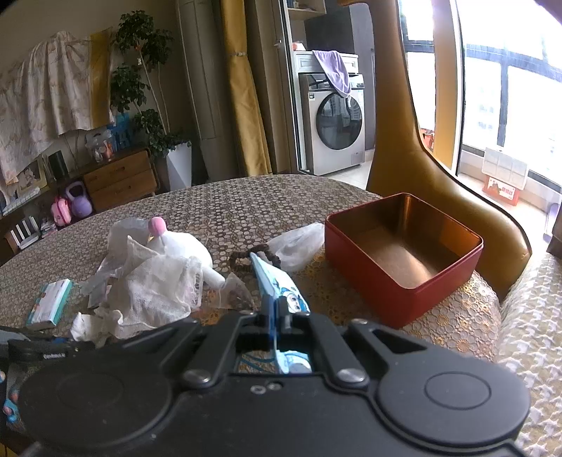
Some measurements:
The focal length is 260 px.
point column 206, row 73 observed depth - 143.3 cm
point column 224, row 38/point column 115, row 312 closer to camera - Point column 115, row 312
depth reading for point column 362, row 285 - 31.6 cm
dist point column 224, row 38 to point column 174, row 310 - 165.9 cm
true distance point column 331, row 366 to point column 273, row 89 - 171.4 cm
